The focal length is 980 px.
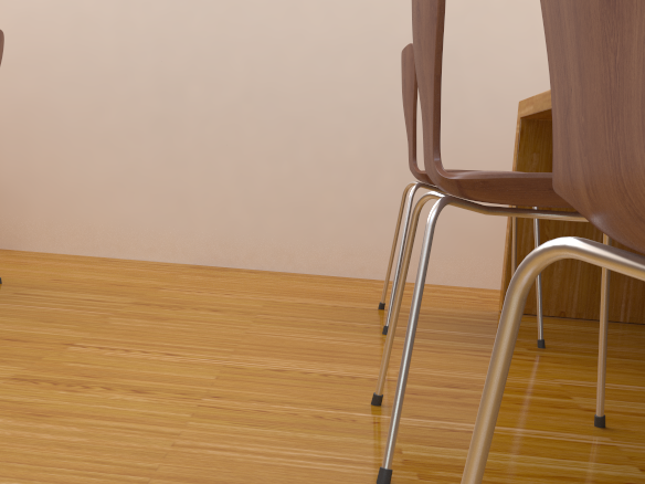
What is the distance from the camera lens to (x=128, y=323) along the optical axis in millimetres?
2206

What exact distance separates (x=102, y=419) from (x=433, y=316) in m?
1.44

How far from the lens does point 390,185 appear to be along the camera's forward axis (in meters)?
3.44

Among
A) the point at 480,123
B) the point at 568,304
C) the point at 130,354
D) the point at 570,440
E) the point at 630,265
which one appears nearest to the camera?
the point at 630,265

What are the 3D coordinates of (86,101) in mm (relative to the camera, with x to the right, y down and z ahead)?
(-843, -505, 3453)

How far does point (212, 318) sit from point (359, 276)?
118 centimetres

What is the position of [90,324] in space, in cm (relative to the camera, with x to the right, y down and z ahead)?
(-52, 18, 215)

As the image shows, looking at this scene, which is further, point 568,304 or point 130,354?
point 568,304

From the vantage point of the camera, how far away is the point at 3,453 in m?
1.21

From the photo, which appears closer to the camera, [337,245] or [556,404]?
[556,404]

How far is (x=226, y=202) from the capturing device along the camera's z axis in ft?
11.4

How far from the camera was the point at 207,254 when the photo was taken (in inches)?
137

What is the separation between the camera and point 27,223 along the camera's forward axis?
3.49 meters

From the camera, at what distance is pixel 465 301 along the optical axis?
3.08 metres

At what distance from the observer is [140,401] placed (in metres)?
1.52

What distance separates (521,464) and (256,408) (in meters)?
0.42

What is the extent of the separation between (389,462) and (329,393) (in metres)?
0.46

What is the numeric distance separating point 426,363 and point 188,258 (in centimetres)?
161

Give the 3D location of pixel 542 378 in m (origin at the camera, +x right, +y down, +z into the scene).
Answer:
(0.43, 0.27, 1.99)

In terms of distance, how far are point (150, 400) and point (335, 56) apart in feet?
6.89

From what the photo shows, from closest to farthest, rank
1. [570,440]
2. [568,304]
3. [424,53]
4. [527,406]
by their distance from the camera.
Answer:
1. [424,53]
2. [570,440]
3. [527,406]
4. [568,304]

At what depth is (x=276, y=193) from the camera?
346cm
